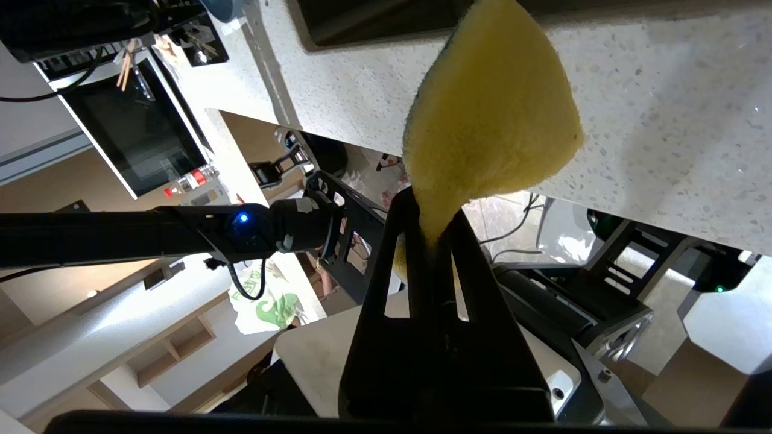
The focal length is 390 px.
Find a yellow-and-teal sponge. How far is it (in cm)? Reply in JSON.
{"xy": [488, 120], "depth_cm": 10.2}
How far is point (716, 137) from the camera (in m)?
0.156
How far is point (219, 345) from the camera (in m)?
3.886
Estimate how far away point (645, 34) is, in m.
0.157
